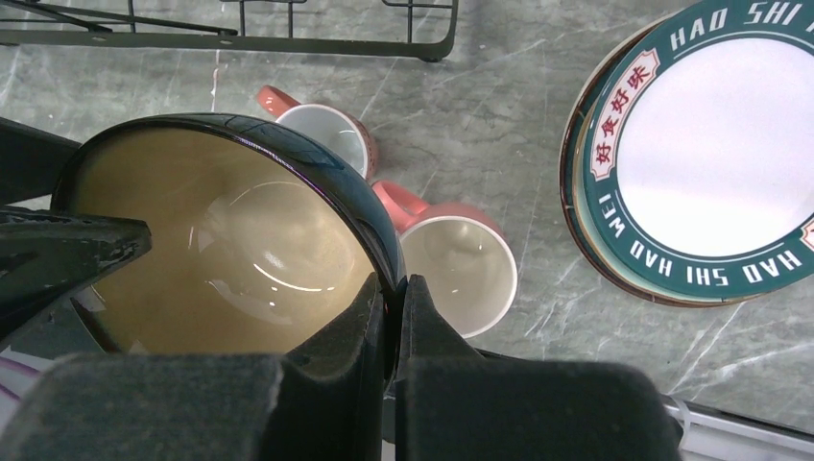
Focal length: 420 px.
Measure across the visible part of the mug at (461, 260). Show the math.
Actual size ~ 11.1 cm
Edge pixels: (399, 186), (505, 313)
Size in pixels = sqrt((505 - 399)**2 + (313 - 186)**2) = 165 px
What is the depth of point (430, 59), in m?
0.319
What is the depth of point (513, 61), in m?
0.322
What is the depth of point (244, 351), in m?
0.175
